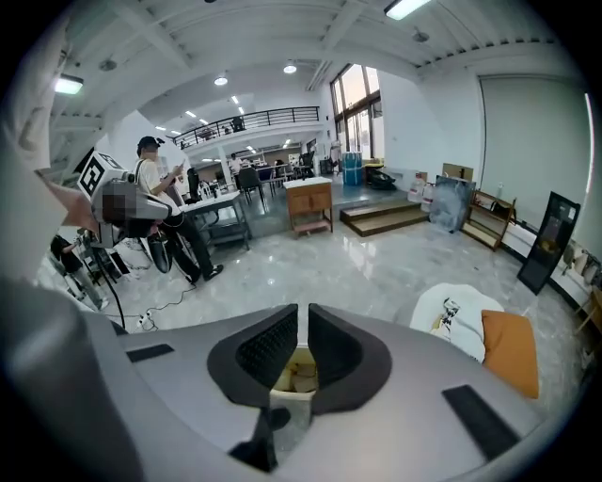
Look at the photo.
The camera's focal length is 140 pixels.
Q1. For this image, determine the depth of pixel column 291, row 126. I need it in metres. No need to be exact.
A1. 5.7 metres

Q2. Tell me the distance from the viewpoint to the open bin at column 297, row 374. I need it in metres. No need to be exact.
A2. 0.6 metres

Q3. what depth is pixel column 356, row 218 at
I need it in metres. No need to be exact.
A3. 2.1 metres

